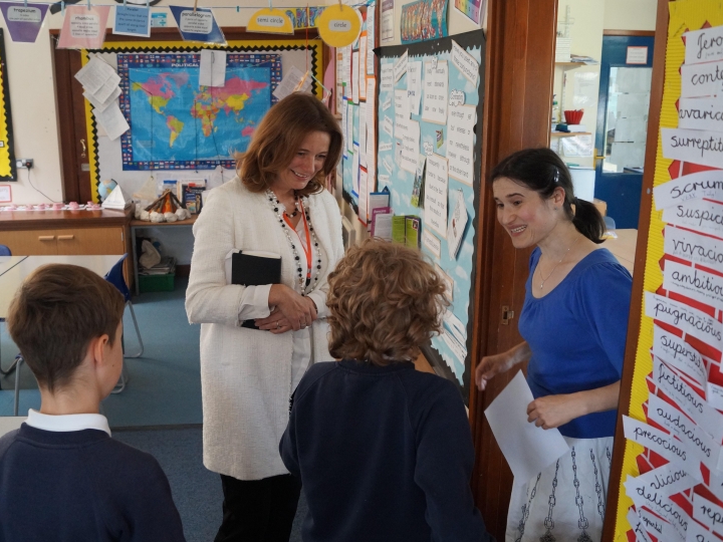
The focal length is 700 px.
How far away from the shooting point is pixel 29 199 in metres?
5.72

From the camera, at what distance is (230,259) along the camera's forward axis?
6.01ft

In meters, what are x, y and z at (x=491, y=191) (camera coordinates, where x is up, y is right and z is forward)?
(0.21, 0.34, 1.81)

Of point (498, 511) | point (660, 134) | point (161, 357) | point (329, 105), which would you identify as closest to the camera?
point (660, 134)

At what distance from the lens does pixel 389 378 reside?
1239mm

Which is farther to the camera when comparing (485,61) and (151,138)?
(151,138)

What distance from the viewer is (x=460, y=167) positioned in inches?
80.4

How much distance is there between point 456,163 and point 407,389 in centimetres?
103

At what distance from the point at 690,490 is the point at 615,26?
5.94 meters

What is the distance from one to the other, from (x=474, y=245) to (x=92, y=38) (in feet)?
7.32

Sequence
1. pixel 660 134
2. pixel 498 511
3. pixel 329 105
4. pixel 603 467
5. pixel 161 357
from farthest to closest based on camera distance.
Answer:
pixel 329 105 → pixel 161 357 → pixel 498 511 → pixel 603 467 → pixel 660 134

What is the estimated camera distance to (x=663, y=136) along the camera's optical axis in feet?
3.45

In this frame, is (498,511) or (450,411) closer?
(450,411)

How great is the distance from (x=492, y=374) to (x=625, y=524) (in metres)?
0.66

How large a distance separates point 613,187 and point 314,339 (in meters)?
5.12

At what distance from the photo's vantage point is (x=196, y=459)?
318cm

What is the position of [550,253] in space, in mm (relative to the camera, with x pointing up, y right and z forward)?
(42, 452, 1678)

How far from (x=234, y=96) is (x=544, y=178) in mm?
4636

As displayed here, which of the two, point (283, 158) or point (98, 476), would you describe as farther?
point (283, 158)

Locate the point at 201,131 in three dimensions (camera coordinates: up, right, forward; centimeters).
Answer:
(117, -135, 588)

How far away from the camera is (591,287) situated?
4.87ft

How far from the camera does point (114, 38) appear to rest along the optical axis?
18.3ft

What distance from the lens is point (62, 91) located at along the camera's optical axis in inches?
222
